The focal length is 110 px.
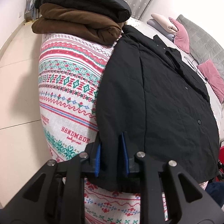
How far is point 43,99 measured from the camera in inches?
5.39

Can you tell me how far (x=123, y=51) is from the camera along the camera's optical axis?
21.6 cm

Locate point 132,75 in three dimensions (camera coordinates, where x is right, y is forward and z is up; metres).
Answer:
(0.036, 0.179, 0.065)

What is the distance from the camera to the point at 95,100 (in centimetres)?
13.5

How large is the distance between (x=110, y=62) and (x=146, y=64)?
10.9 centimetres

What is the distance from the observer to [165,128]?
0.147 meters

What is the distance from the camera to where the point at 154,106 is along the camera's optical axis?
163 mm

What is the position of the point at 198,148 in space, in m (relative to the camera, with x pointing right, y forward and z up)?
(0.181, 0.159, -0.078)

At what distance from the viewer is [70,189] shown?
45 mm

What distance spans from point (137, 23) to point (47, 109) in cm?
114.3

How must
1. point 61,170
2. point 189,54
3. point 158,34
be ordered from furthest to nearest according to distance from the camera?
point 189,54, point 158,34, point 61,170

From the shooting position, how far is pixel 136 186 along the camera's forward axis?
0.084 m

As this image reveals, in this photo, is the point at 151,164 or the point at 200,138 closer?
the point at 151,164

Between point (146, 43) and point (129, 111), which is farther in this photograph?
point (146, 43)

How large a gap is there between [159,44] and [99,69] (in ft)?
1.639

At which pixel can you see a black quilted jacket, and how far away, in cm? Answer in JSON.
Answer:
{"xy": [164, 103], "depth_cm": 18.0}

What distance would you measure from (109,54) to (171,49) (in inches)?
20.43

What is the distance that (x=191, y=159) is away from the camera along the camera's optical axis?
140 mm
